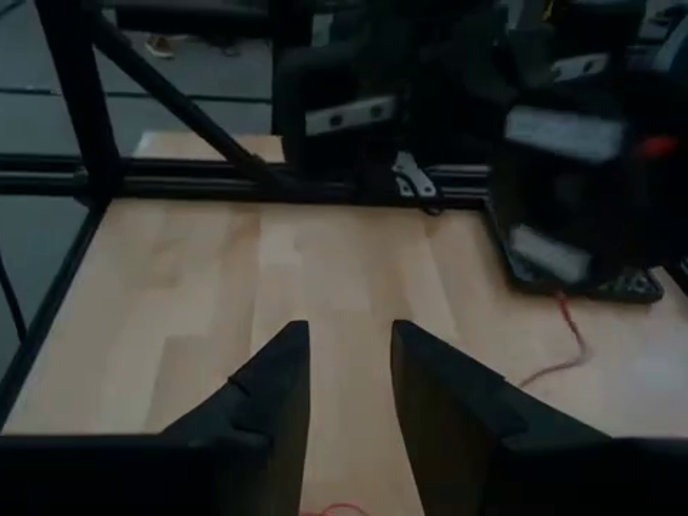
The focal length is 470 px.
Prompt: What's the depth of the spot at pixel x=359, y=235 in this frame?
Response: Close to 602 millimetres.

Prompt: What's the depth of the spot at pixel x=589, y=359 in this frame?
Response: Close to 500 millimetres.

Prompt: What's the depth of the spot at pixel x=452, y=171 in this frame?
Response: Close to 706 millimetres.

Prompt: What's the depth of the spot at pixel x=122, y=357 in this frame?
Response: Close to 429 millimetres.

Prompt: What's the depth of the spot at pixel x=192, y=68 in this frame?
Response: Close to 2801 millimetres.

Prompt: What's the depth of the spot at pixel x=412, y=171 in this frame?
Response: Close to 676 millimetres.

